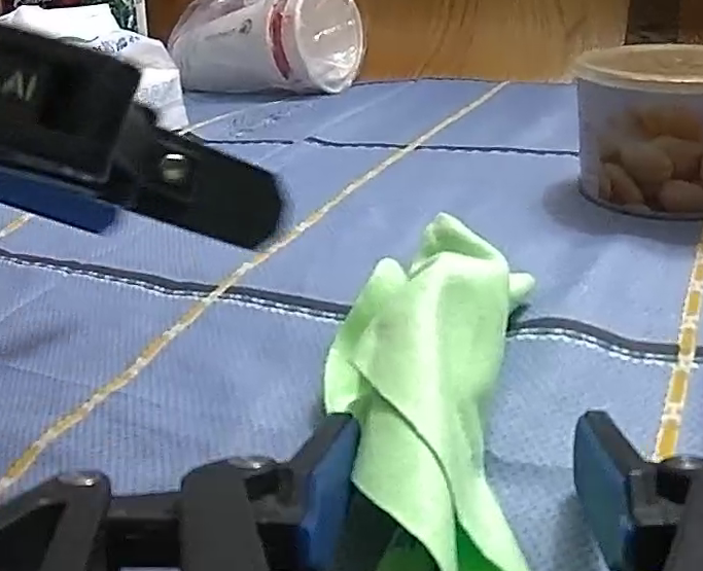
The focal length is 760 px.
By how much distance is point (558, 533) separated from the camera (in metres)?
0.147

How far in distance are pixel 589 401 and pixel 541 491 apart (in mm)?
34

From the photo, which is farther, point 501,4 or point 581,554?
point 501,4

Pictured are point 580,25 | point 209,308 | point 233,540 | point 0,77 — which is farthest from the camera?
point 580,25

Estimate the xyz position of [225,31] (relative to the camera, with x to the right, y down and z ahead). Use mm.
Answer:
(-102, -195, 569)

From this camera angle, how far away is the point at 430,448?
12.5cm

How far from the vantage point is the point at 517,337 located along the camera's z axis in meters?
0.212

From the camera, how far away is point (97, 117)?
109 millimetres

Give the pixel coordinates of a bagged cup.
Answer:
(279, 30)

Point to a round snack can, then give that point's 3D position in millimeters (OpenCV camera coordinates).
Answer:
(670,128), at (113, -56, 252)

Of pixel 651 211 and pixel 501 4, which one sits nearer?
pixel 651 211

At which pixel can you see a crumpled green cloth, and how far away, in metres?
(428, 400), 0.134 metres

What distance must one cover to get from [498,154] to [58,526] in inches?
12.22

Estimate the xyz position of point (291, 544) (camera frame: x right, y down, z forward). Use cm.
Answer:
(-0.8, 3.2, 9.1)

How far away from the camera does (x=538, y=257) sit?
255 mm

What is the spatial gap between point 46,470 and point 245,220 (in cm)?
9.1

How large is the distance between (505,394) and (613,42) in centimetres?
43.1

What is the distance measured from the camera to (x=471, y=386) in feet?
0.479

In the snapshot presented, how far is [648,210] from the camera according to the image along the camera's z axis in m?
0.270

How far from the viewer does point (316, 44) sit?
21.39 inches
